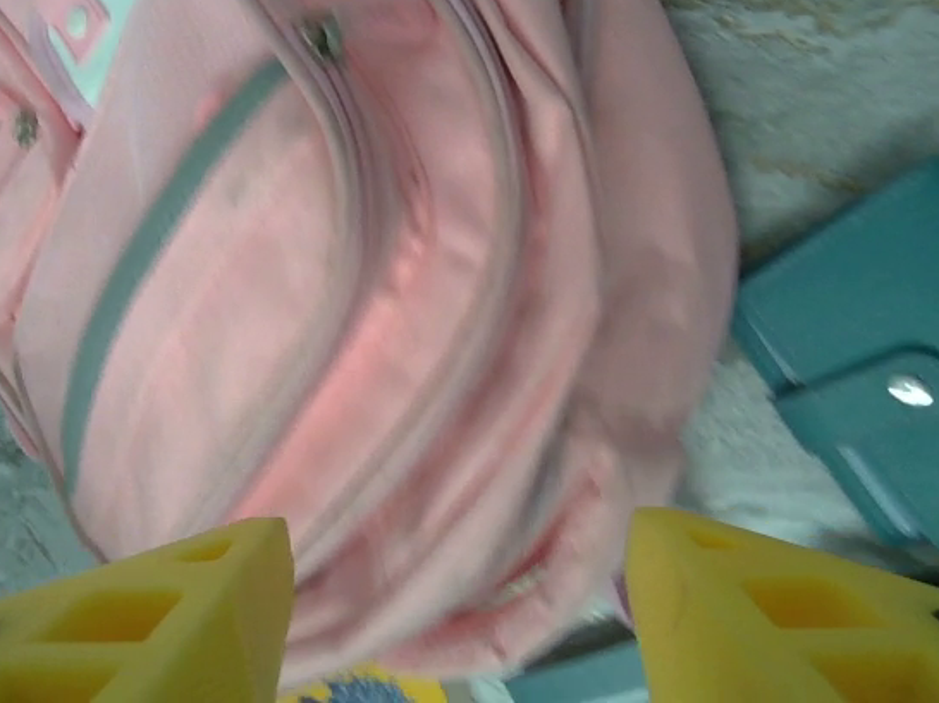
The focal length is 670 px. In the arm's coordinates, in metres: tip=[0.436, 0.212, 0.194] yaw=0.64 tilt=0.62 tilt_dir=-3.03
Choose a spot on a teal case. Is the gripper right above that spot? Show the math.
Teal case: at (877, 377)
Going straight down, the gripper lands at: (677, 355)
Gap right in the image ≈ 0.052 m
Gap up in the image ≈ -0.009 m
Image right, in the arm's axes = (cos(yaw), sin(yaw)) = (cos(0.64), sin(0.64)) = (0.802, 0.597)
Image up, in the arm's axes = (-sin(yaw), cos(yaw)) = (-0.597, 0.802)
Move = gap right × image right + gap up × image up = 0.052 × (0.802, 0.597) + (-0.009) × (-0.597, 0.802) = (0.047, 0.024) m
Target = tip + move = (0.436, 0.212) + (0.047, 0.024) = (0.483, 0.236) m
Distance to move = √(0.047² + 0.024²) = 0.053 m
Lined up (within 0.02 m)? 0.053 ≥ 0.02, so no
